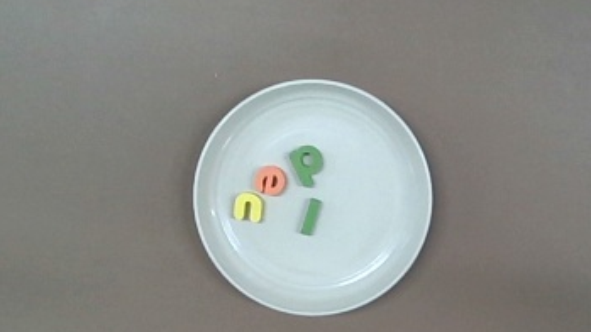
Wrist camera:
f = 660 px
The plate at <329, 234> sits 571 millimetres from the camera.
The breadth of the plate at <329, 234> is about 197 millimetres.
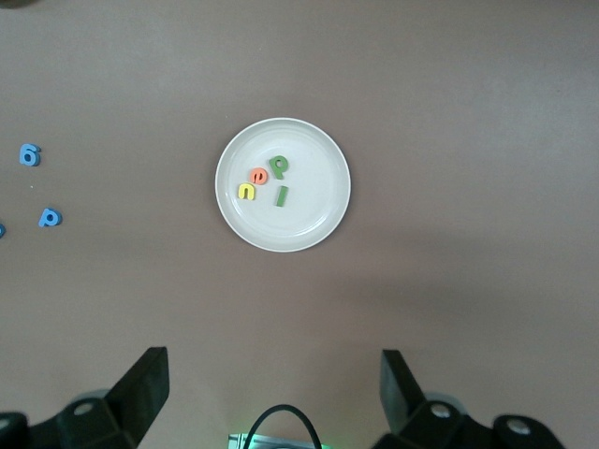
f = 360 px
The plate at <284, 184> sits 549 millimetres from the camera.
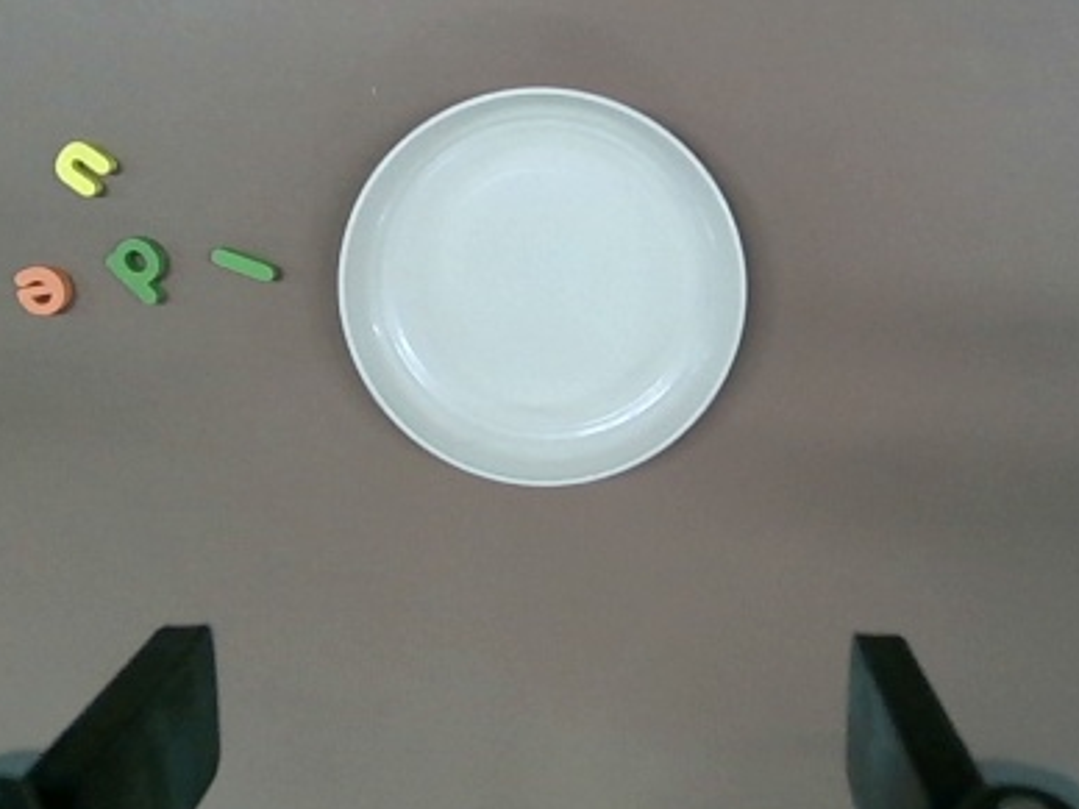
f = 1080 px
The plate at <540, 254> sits 542 millimetres from the camera.
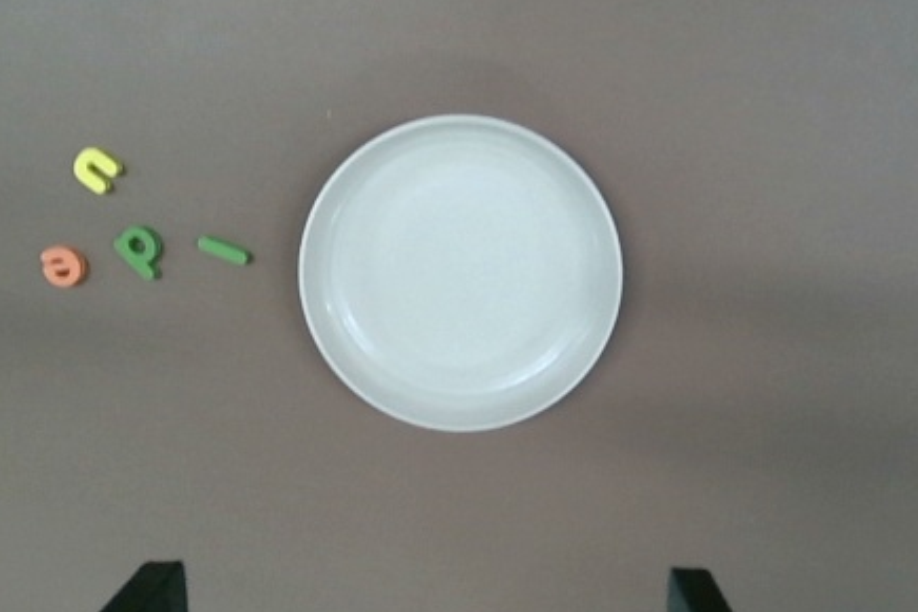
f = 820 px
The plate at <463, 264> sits 521 millimetres from the camera.
